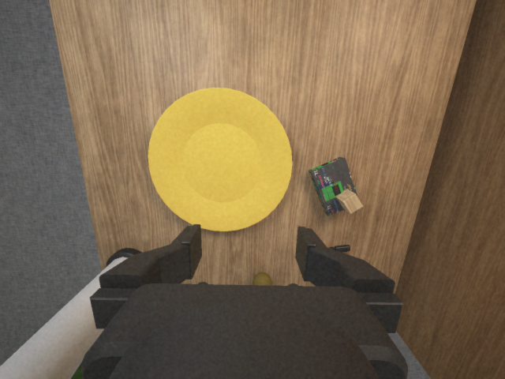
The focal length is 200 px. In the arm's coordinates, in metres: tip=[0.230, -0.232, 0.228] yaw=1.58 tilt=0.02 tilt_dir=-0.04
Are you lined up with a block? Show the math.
Block: at (349, 201)
Where the gripper would land: (250, 170)
Offset right in the image ≈ 0.179 m
Offset up in the image ≈ -0.043 m
Image right, in the arm's axes = (cos(yaw), sin(yaw)) = (cos(1.58), sin(1.58)) = (-0.009, 1.000)
Image up, in the arm's axes = (-sin(yaw), cos(yaw)) = (-1.000, -0.009)
Move = offset right · image right + offset up · image up = 0.179 · (-0.009, 1.000) + (-0.043) · (-1.000, -0.009) = (0.041, 0.179) m
Goal = tip + move = (0.230, -0.232) + (0.041, 0.179) = (0.271, -0.053) m
Distance to move = √(0.041² + 0.179²) = 0.184 m
Lined up (within 0.02 m)? 0.184 ≥ 0.02, so no
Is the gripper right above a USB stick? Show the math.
USB stick: at (341, 248)
Where the gripper would land: (250, 170)
Offset right in the image ≈ 0.200 m
Offset up in the image ≈ -0.165 m
Image right, in the arm's axes = (cos(yaw), sin(yaw)) = (cos(1.58), sin(1.58)) = (-0.009, 1.000)
Image up, in the arm's axes = (-sin(yaw), cos(yaw)) = (-1.000, -0.009)
Move = offset right · image right + offset up · image up = 0.200 · (-0.009, 1.000) + (-0.165) · (-1.000, -0.009) = (0.163, 0.201) m
Goal = tip + move = (0.230, -0.232) + (0.163, 0.201) = (0.393, -0.031) m
Distance to move = √(0.163² + 0.201²) = 0.259 m
Lined up (within 0.02 m)? 0.259 ≥ 0.02, so no
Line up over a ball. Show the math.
Ball: at (262, 279)
Where the gripper would land: (250, 170)
Offset right in the image ≈ 0.030 m
Offset up in the image ≈ -0.230 m
Image right, in the arm's axes = (cos(yaw), sin(yaw)) = (cos(1.58), sin(1.58)) = (-0.009, 1.000)
Image up, in the arm's axes = (-sin(yaw), cos(yaw)) = (-1.000, -0.009)
Move = offset right · image right + offset up · image up = 0.030 · (-0.009, 1.000) + (-0.230) · (-1.000, -0.009) = (0.230, 0.032) m
Goal = tip + move = (0.230, -0.232) + (0.230, 0.032) = (0.460, -0.200) m
Distance to move = √(0.230² + 0.032²) = 0.232 m
Lined up before the move (within 0.02 m)? 0.232 ≥ 0.02, so no
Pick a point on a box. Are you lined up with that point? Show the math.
Box: at (332, 183)
Where the gripper would land: (250, 170)
Offset right in the image ≈ 0.157 m
Offset up in the image ≈ -0.017 m
Image right, in the arm's axes = (cos(yaw), sin(yaw)) = (cos(1.58), sin(1.58)) = (-0.009, 1.000)
Image up, in the arm's axes = (-sin(yaw), cos(yaw)) = (-1.000, -0.009)
Move = offset right · image right + offset up · image up = 0.157 · (-0.009, 1.000) + (-0.017) · (-1.000, -0.009) = (0.016, 0.157) m
Goal = tip + move = (0.230, -0.232) + (0.016, 0.157) = (0.246, -0.075) m
Distance to move = √(0.016² + 0.157²) = 0.158 m
Lined up (within 0.02 m)? 0.158 ≥ 0.02, so no
